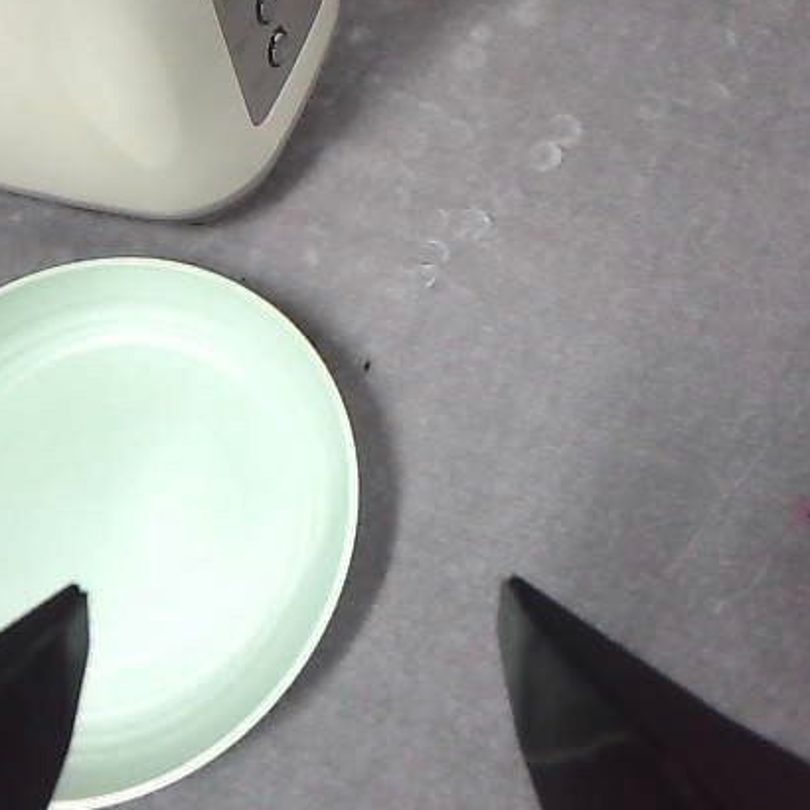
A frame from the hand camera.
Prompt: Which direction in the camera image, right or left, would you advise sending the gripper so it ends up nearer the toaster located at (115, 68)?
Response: left

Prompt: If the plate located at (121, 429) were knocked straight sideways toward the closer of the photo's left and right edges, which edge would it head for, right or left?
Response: left

